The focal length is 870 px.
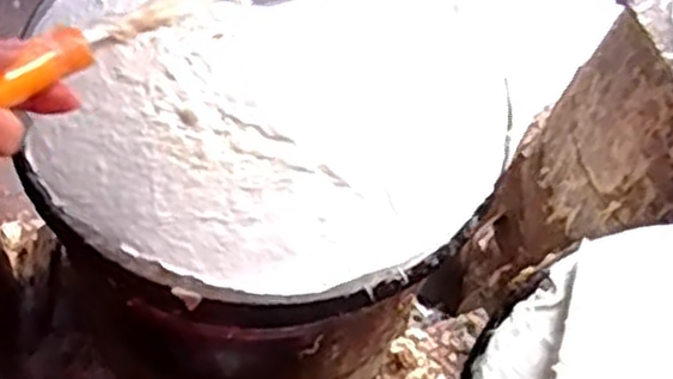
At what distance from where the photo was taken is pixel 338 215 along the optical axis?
2.009ft

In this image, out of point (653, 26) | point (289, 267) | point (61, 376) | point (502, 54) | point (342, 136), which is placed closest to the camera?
point (289, 267)

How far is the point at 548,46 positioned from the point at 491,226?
1322mm

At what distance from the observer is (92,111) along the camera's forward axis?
62.6cm

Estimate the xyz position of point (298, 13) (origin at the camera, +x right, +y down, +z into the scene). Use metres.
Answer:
(-0.031, -0.143, 0.704)

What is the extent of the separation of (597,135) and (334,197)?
17.85 inches

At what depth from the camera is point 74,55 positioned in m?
0.412

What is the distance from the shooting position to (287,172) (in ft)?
2.037

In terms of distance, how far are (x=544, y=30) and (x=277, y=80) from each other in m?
1.867

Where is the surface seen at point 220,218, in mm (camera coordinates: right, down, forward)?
(-80, 20, 597)

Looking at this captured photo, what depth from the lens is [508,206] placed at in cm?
119.0

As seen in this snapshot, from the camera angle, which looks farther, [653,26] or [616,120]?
[616,120]

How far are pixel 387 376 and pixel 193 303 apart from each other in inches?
17.19

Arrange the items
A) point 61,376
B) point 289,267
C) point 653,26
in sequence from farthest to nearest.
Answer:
point 61,376
point 653,26
point 289,267

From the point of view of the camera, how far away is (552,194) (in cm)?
109.2

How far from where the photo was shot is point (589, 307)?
584 mm

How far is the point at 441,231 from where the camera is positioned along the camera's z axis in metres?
0.627

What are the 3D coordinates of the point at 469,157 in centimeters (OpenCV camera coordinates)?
(10.1, -2.5, 67.2)

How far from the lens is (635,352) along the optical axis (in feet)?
1.884

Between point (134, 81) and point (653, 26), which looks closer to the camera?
point (134, 81)

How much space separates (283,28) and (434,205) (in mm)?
187

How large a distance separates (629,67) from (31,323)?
65.9cm

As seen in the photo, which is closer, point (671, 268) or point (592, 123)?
point (671, 268)
